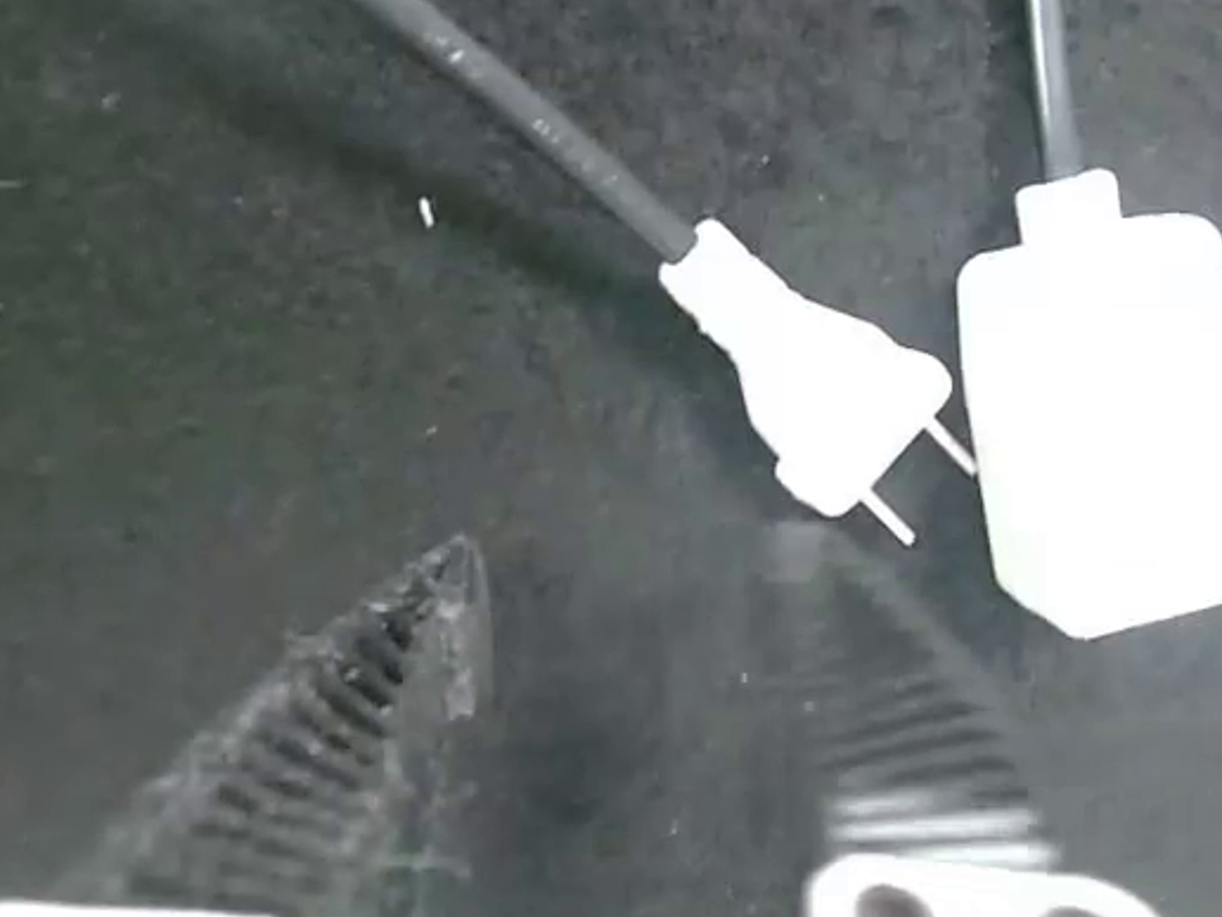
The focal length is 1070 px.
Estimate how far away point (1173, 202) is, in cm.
14.9
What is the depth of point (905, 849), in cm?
8.3
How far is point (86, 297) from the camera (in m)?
0.13
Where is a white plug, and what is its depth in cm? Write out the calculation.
Position in the image: (841, 399)
Endpoints: (770, 445), (851, 317)
Size in the image = √((851 − 770)² + (445 − 317)²) = 151 px
Physical size ≈ 1.9 cm
Depth = focal length × physical size / size in the image = 1070 × 1.9 / 151 = 13.5 cm
